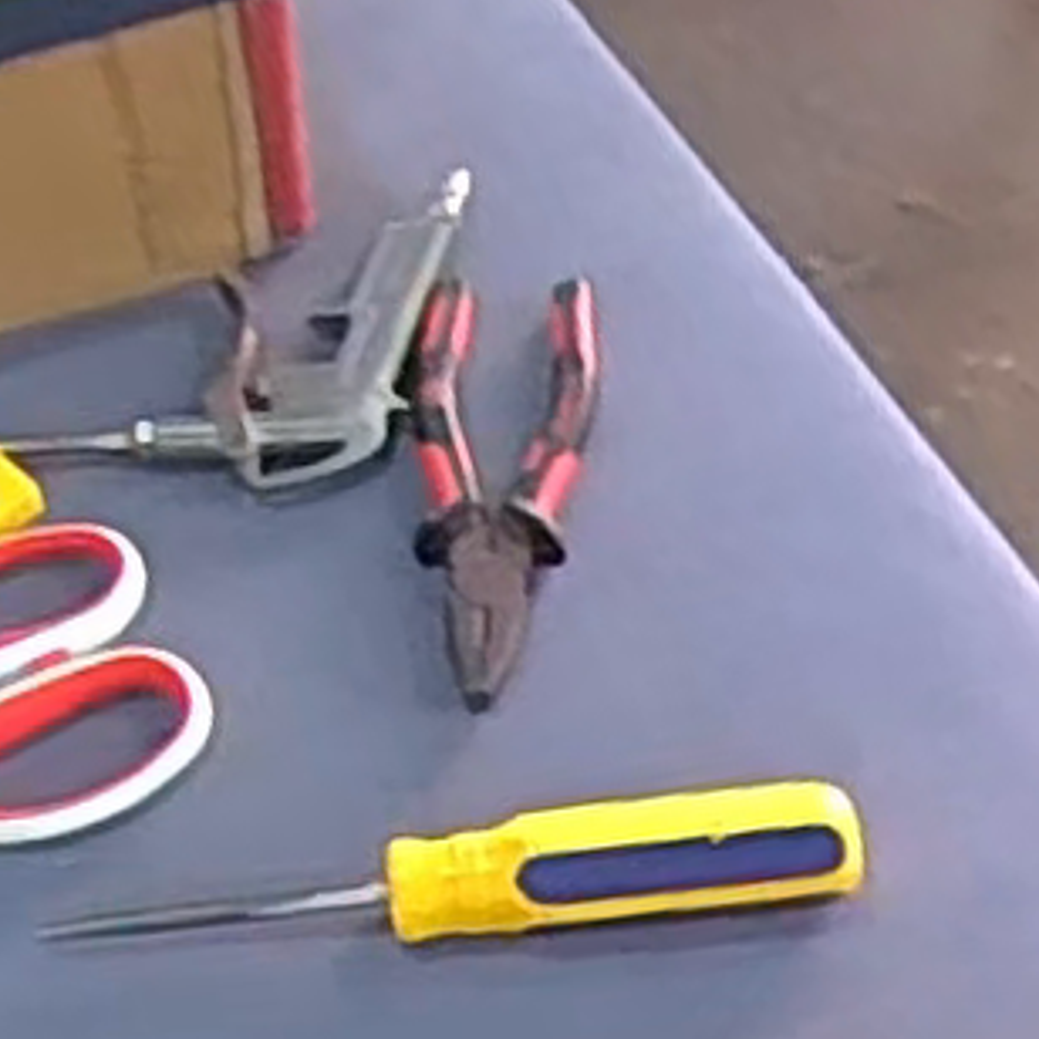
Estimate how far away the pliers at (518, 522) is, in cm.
64.0
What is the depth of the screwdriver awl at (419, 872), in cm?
54.8
